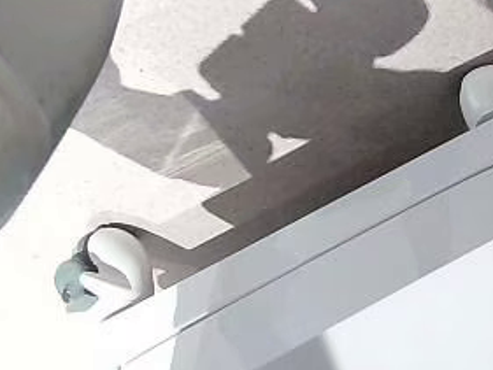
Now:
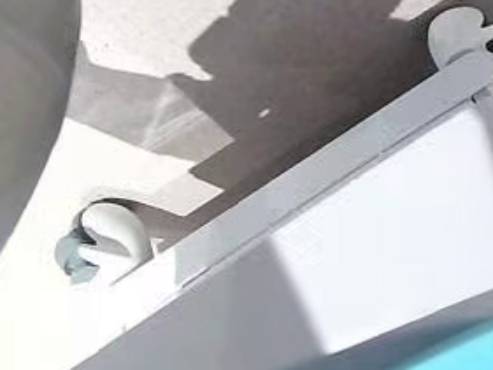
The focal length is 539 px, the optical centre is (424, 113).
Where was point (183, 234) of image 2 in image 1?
[188, 271]
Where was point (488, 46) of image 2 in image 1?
out of view
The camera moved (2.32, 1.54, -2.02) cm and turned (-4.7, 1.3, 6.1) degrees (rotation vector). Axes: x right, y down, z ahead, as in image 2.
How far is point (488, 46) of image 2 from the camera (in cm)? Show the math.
In image 1: out of view, so can't triangulate
Depth ≈ 80.1 cm
